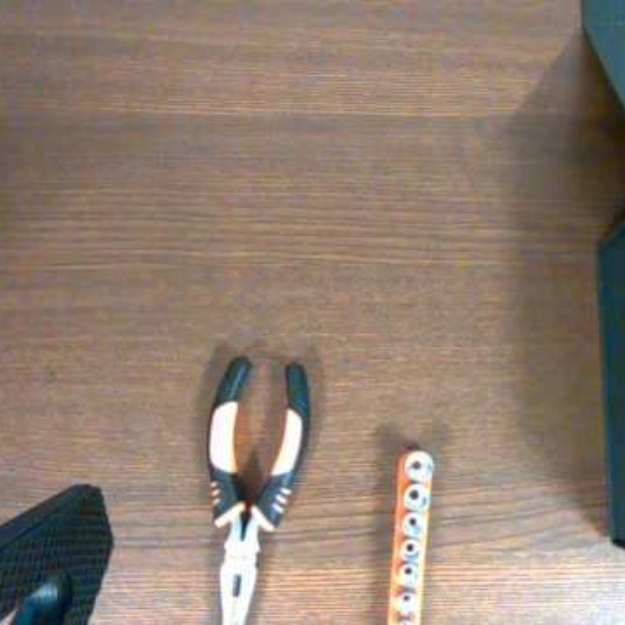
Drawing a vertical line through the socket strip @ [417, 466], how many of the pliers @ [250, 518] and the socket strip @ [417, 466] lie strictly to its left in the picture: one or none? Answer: one
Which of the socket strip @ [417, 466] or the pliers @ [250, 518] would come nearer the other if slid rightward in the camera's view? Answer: the pliers
